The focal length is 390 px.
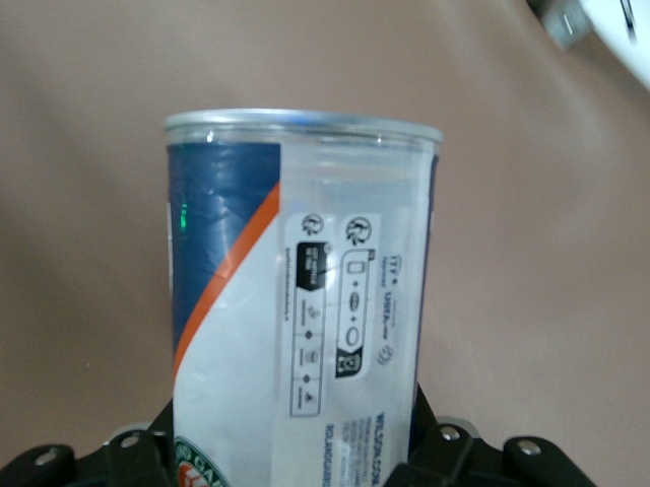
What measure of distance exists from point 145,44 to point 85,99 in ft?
0.257

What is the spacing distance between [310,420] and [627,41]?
1.357ft

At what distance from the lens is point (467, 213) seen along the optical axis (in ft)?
1.167

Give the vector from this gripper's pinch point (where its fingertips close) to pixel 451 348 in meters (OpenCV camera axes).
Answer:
(0.123, 0.034, 0.189)

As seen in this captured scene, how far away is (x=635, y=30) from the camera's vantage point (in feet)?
1.077

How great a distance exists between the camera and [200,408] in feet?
0.306

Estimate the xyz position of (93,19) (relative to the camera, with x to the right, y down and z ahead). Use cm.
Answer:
(-22.4, -21.7, 37.4)

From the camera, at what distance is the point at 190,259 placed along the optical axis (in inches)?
3.58

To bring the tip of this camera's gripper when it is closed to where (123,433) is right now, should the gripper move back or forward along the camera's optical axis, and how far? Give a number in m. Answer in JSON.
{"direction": "back", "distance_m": 0.054}

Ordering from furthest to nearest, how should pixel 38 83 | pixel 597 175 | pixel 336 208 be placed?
pixel 38 83 > pixel 597 175 > pixel 336 208

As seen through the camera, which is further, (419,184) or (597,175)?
(597,175)

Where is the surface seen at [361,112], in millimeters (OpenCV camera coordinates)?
(31, -123, 361)

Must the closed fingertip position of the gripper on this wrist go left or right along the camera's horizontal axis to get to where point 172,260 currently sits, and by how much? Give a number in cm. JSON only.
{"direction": "left", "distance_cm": 2.7}

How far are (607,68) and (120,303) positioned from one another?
0.497m

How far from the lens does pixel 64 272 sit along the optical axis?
36.9 centimetres

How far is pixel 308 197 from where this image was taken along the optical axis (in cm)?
8.6

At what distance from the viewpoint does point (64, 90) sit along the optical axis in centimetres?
37.3

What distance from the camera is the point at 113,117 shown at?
1.215 feet

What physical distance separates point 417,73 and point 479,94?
6.0cm

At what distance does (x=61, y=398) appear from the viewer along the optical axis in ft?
1.206

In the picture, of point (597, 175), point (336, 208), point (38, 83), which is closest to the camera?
point (336, 208)

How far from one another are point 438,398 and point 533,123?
10.38 inches

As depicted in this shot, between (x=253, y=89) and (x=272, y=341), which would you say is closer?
(x=272, y=341)

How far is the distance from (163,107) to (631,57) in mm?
419

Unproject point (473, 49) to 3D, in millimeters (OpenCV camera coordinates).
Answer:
(134, -180, 358)

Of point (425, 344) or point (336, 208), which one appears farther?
point (425, 344)

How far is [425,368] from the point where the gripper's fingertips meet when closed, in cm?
22.0
